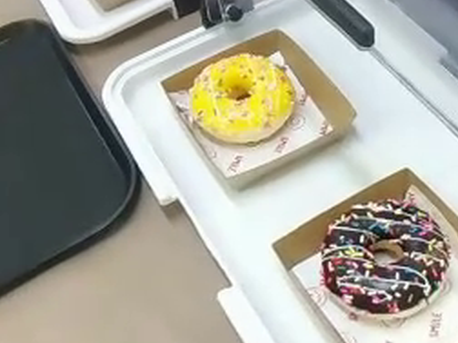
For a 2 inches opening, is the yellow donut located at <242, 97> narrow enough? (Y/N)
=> N.
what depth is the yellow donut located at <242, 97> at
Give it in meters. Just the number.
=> 0.604
